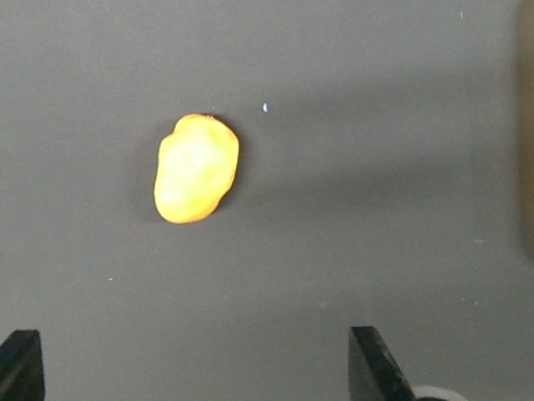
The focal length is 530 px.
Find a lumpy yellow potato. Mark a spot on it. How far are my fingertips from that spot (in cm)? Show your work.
Where the fingertips would meet: at (197, 363), depth ≈ 16.4 cm
Lumpy yellow potato: at (201, 153), depth ≈ 42.5 cm
Ahead = object depth − fingertip depth = 42.5 − 16.4 = 26.1 cm
Right of the fingertips ≈ -1.3 cm
Down from the fingertips ≈ -7.0 cm
Straight-line distance = √(ahead² + right² + down²) = √(26.1² + (-1.3)² + (-7.0)²) = 27.1 cm
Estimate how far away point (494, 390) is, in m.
0.543
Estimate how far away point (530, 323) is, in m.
0.519
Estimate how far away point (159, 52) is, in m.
0.449
